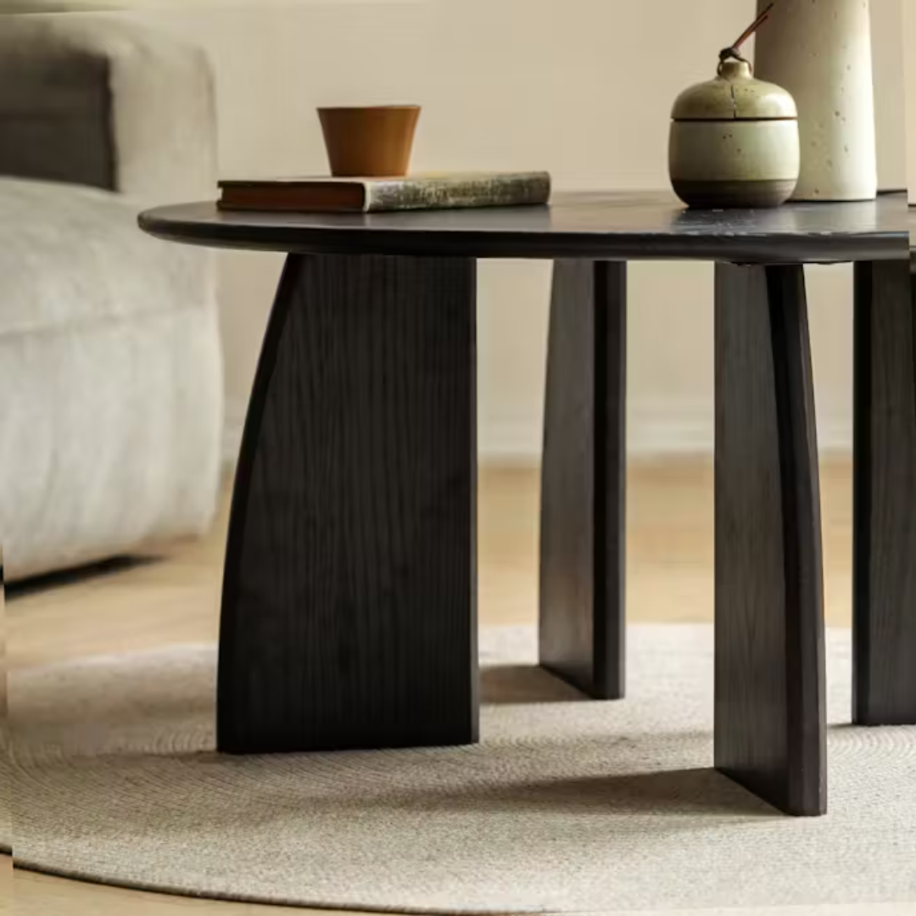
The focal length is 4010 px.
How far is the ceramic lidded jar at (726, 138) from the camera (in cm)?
279.3
